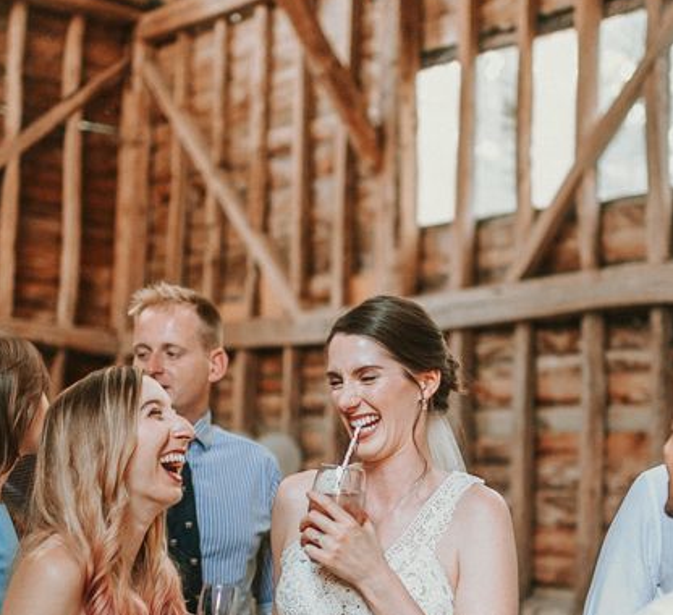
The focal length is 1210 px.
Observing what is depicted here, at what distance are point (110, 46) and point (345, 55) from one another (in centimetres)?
244

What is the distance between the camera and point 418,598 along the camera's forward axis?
2480mm

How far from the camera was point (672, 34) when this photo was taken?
6.52 m

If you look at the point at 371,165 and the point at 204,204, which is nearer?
the point at 371,165

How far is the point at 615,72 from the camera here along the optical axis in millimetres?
6938

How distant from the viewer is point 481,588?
8.06 feet

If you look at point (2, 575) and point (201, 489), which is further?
point (201, 489)

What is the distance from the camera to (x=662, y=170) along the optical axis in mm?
6553

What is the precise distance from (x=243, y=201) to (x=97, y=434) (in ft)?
21.7

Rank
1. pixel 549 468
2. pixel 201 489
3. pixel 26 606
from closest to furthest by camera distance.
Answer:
1. pixel 26 606
2. pixel 201 489
3. pixel 549 468

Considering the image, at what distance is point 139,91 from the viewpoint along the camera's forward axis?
981 cm

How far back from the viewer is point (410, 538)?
255 cm

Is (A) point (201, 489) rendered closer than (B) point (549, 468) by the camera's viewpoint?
Yes

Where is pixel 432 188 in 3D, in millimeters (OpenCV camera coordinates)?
(619, -762, 7876)

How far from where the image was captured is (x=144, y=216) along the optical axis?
9772 mm

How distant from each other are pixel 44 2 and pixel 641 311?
5.37m

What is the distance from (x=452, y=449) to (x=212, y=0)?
694 centimetres

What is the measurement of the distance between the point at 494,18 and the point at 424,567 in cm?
564

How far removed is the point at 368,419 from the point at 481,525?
1.20ft

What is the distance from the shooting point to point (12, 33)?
30.6 ft

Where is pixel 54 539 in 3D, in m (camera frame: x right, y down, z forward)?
(-0.55, 0.45, 2.31)

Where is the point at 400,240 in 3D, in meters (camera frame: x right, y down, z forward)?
(0.41, -0.43, 7.83)

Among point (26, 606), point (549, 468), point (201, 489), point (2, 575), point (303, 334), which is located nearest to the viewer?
point (26, 606)
